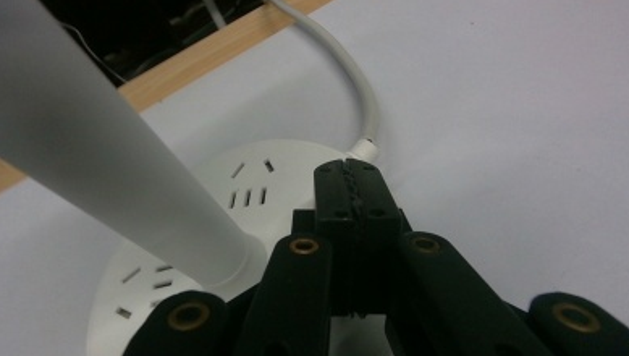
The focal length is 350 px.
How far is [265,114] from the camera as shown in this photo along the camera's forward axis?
0.211 m

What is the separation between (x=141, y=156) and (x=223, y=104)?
0.545ft

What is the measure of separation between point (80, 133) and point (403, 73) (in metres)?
0.170

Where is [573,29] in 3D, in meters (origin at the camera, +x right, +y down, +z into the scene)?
(0.131, -0.075, 0.178)

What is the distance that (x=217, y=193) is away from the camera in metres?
0.141

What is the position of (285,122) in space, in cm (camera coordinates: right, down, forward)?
(-1.7, -3.2, 20.1)

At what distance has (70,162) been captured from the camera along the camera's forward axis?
62mm

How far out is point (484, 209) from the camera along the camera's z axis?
13.8 centimetres

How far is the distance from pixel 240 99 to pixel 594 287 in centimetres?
19.9

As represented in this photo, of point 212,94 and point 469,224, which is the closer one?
point 469,224

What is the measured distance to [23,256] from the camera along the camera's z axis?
204 millimetres

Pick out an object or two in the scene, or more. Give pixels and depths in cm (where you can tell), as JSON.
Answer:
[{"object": "tapering stem", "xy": [89, 136], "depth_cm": 6.2}, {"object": "white cable", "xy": [364, 88]}]

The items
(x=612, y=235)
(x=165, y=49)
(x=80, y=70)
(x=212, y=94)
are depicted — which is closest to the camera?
(x=80, y=70)

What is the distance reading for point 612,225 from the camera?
0.121m

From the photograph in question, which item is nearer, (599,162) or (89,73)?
(89,73)

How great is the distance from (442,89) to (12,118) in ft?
0.569

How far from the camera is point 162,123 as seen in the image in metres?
0.239

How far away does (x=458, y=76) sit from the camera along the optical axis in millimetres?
182
